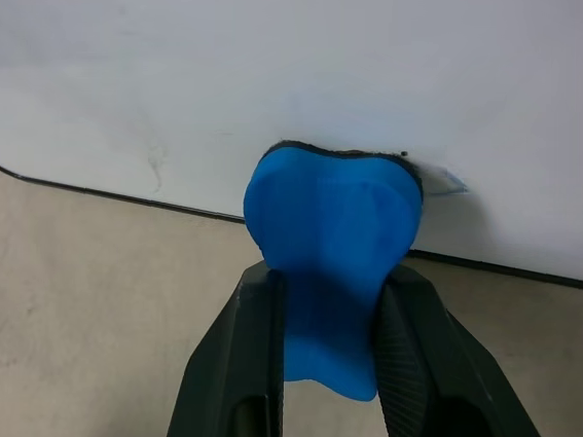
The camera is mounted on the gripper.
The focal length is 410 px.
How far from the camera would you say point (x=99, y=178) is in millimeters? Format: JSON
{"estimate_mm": 142}

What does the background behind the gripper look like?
It is a plain beige surface next to a smooth white panel with a dark edge.

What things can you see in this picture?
A blue object held between two dark gripper fingers, a white panel, and a beige surface.

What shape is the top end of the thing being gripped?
Wide and rounded, with a slight dip

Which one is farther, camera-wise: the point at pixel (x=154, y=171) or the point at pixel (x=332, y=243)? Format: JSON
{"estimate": "point at pixel (x=154, y=171)"}

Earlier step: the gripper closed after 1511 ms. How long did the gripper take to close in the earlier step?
1511 ms

